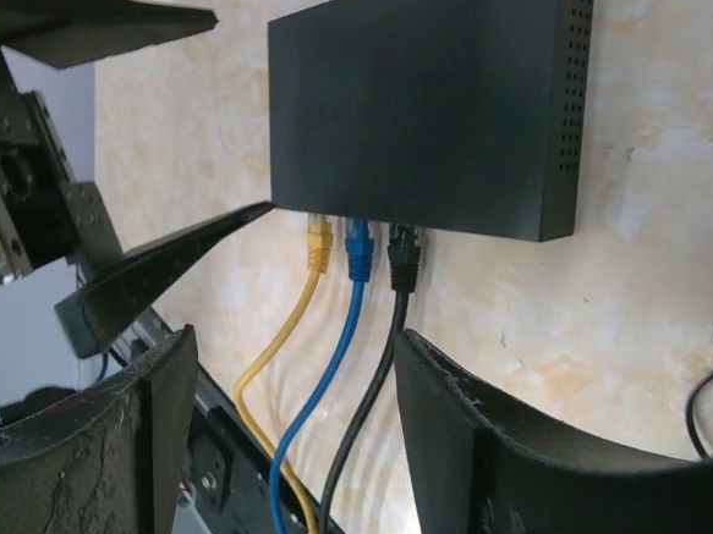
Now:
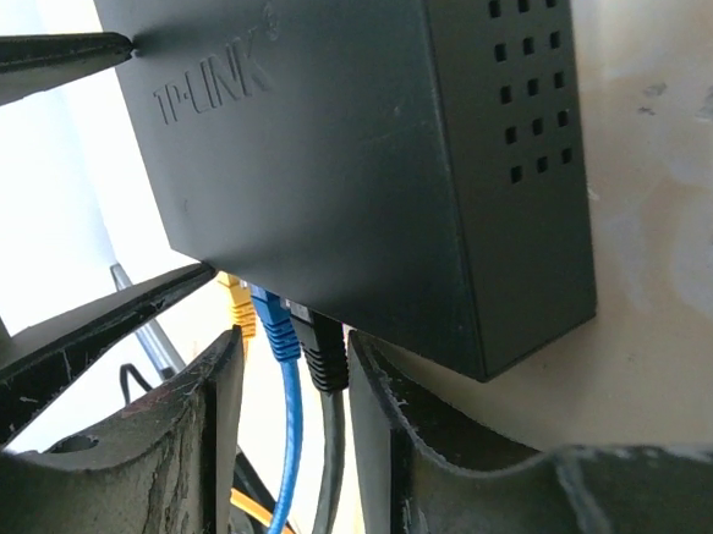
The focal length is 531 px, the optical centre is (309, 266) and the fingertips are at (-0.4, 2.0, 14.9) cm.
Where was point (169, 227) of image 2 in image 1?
[278, 190]
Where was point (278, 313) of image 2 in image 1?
[367, 248]
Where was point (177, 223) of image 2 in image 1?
[292, 188]
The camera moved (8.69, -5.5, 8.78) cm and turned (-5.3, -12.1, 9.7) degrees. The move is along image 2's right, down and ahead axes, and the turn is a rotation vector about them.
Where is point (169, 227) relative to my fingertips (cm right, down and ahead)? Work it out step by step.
In image 1: (278, 190)
Lens distortion: small
Without the rotation = (278, 190) rotated by (5.3, 12.1, -9.7) degrees = (374, 135)
Parallax in x = 374 - 169 = 205 px
Pixels from centre = 374 - 309 = 65 px
Depth = (focal length * move right - pixels from centre * move ahead) / parallax = (531 * 8.69 - 65 * 8.78) / 205 = (4614.39 - 570.7) / 205 = 4043.69 / 205 = 19.7 cm
Right of the camera = (x - centre x) * depth / focal length = (169 - 309) * 19.7 / 531 = -5.2 cm
Down from the camera = (y - centre y) * depth / focal length = (227 - 266) * 19.7 / 531 = -1.4 cm
Offset = (right, down, depth) - fingertips = (-5.2, -1.4, 19.7) - (-0.4, 2.0, 14.9) = (-4.8, -3.4, 4.8) cm
Between the fingers? no
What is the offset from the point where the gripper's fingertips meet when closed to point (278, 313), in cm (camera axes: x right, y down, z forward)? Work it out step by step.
In image 1: (367, 248)
Lens distortion: small
Without the rotation = (367, 248) rotated by (5.3, 12.1, -9.7) degrees = (477, 177)
Parallax in x = 477 - 278 = 199 px
Pixels from centre = 477 - 309 = 168 px
Depth = (focal length * move right - pixels from centre * move ahead) / parallax = (531 * 8.69 - 168 * 8.78) / 199 = (4614.39 - 1475.04) / 199 = 3139.35 / 199 = 15.8 cm
Right of the camera = (x - centre x) * depth / focal length = (278 - 309) * 15.8 / 531 = -0.9 cm
Down from the camera = (y - centre y) * depth / focal length = (313 - 266) * 15.8 / 531 = 1.4 cm
Offset = (right, down, depth) - fingertips = (-0.9, 1.4, 15.8) - (-0.4, 2.0, 14.9) = (-0.5, -0.6, 0.9) cm
Between the fingers? maybe
